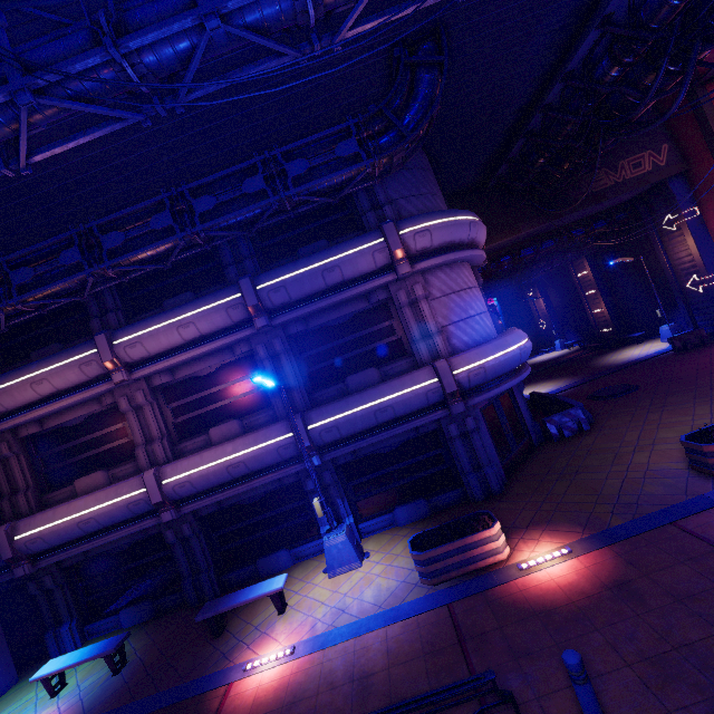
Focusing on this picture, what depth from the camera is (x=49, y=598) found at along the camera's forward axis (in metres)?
12.2

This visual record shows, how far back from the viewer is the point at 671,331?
22594mm

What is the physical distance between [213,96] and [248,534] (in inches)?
511

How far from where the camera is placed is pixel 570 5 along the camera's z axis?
32.3 ft

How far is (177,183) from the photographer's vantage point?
10992 millimetres

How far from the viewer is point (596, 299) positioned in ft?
96.8

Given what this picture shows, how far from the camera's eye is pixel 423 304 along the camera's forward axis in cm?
1194

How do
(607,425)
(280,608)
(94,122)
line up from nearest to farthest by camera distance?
(94,122) → (280,608) → (607,425)

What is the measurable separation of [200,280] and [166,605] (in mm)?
11220

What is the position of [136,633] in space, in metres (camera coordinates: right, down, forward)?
(-7.05, 8.84, 11.43)

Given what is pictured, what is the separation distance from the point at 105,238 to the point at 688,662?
44.9 feet

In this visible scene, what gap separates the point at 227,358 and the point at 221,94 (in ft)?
24.7

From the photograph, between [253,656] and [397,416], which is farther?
[397,416]

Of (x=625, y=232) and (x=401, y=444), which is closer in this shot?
(x=401, y=444)

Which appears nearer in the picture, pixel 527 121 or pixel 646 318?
pixel 527 121

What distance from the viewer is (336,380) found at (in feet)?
40.8

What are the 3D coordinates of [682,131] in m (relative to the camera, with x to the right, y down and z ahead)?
(17.54, -12.18, 19.25)

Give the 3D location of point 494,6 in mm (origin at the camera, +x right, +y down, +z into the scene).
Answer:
(3464, -8822, 8977)

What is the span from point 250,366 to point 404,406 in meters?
5.54

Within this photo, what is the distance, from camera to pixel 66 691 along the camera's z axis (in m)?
9.72

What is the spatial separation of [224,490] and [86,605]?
6.78 m

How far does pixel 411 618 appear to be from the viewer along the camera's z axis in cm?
762

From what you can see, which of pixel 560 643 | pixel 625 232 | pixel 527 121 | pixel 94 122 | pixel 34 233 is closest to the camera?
pixel 560 643
